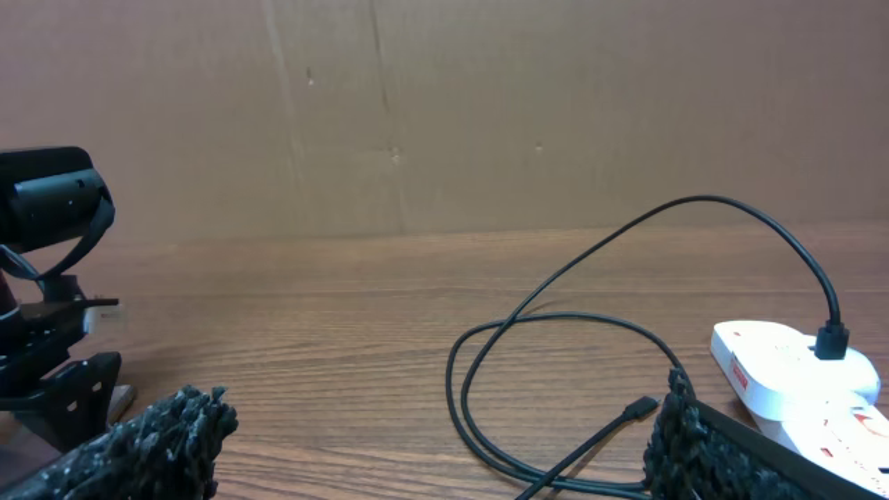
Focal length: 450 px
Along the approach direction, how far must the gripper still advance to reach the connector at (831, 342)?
145 millimetres
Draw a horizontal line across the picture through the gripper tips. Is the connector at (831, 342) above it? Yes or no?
yes
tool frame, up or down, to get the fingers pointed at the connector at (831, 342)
down
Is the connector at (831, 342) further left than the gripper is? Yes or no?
no
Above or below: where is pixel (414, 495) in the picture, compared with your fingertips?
below
